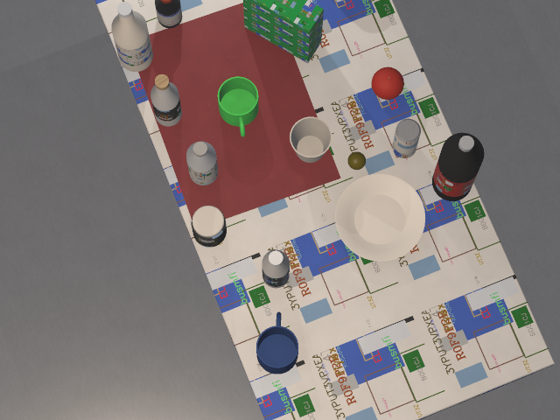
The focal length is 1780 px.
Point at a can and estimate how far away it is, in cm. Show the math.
Location: (406, 138)
Opposite edges: (395, 135), (417, 141)
Apparent size = √((417 − 395)² + (141 − 135)²) = 23 px
Actual size ≈ 4.8 cm
Distance from the camera = focal length × actual size ÷ apparent size = 1780 × 4.8 ÷ 23 = 371.5 cm
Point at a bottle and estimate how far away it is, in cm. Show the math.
Location: (276, 269)
Opposite edges: (262, 268), (289, 268)
Apparent size = 289 − 262 = 27 px
Actual size ≈ 5.5 cm
Distance from the camera = focal length × actual size ÷ apparent size = 1780 × 5.5 ÷ 27 = 362.6 cm
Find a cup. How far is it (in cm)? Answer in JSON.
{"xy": [311, 138], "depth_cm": 390.6}
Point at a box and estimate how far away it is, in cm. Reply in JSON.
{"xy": [286, 24], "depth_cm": 379.1}
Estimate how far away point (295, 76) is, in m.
3.944
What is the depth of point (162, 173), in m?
4.698
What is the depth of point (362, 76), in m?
3.945
